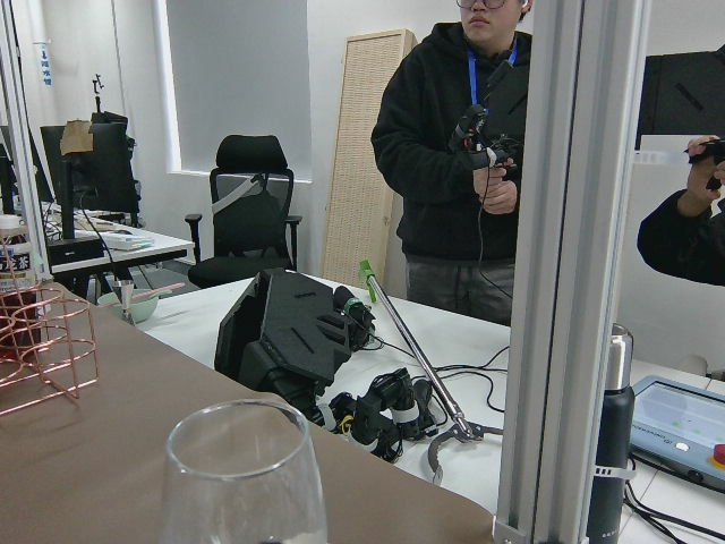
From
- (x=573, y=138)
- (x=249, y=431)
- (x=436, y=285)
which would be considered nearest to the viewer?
(x=249, y=431)

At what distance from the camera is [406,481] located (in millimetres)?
512

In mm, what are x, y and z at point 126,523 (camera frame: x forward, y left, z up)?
(459, 209, -222)

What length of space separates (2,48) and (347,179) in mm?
1840

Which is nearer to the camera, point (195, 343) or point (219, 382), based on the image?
point (219, 382)

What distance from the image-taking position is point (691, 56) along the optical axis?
2.528 feet

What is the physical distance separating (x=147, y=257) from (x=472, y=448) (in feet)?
5.289

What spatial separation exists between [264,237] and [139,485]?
273.3cm

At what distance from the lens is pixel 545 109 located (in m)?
0.333

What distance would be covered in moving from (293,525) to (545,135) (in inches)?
10.60

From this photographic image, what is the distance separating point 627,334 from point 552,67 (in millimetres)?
306

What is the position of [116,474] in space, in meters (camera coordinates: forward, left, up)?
(0.526, 0.249, -0.205)

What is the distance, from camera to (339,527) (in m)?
0.453

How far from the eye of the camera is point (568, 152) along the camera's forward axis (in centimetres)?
33.1

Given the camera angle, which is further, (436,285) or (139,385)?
(436,285)

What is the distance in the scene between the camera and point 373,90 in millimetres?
2665

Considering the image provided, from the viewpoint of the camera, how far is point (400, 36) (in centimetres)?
255.5

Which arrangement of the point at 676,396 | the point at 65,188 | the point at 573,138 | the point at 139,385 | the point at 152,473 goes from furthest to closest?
the point at 65,188
the point at 676,396
the point at 139,385
the point at 152,473
the point at 573,138

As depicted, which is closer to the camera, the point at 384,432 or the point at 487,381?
the point at 384,432

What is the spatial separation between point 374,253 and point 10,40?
1852 mm

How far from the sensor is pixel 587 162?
324 millimetres

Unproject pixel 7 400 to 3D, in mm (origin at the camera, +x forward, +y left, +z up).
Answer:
(670, 458, -167)

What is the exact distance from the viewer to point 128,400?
669 millimetres
